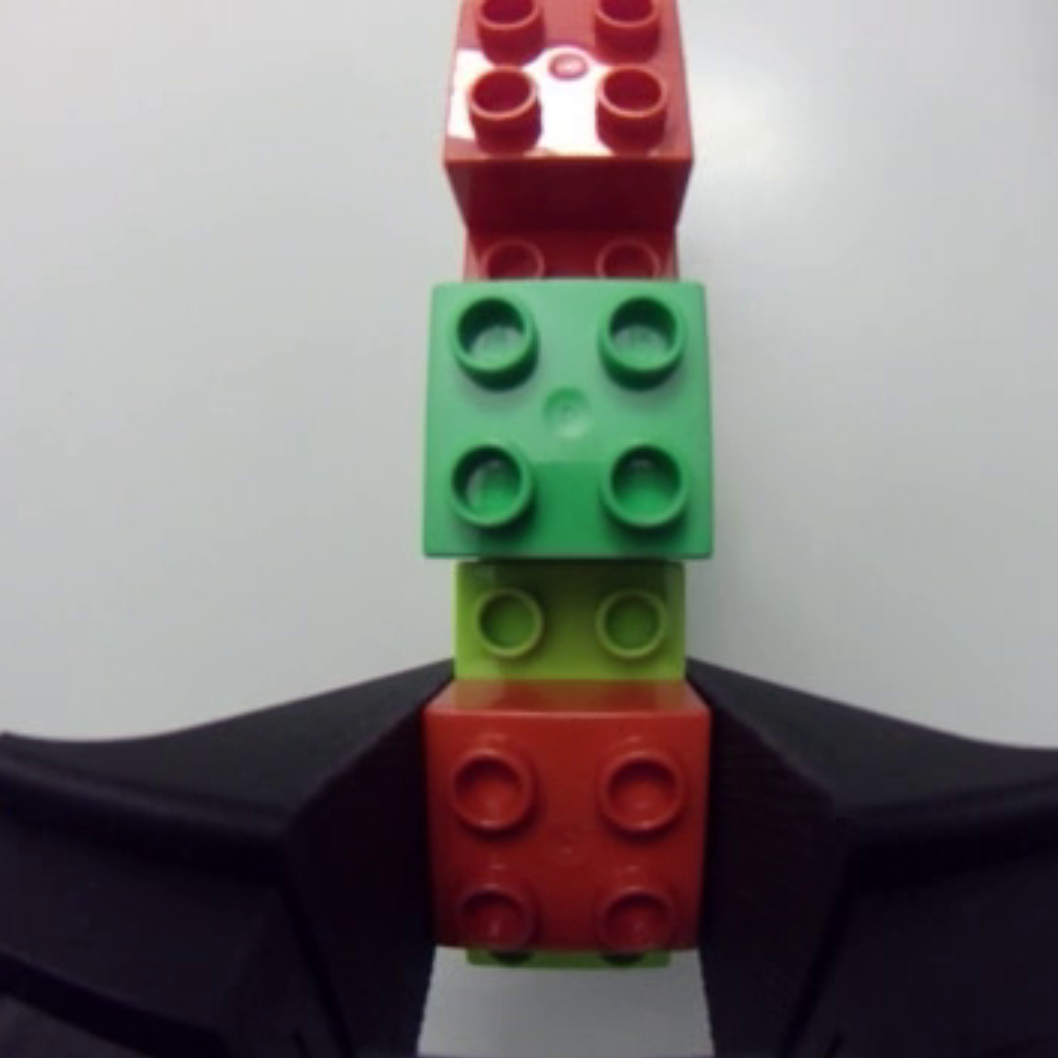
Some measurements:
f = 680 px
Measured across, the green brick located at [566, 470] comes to 3 centimetres.
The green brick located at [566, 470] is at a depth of 8 centimetres.
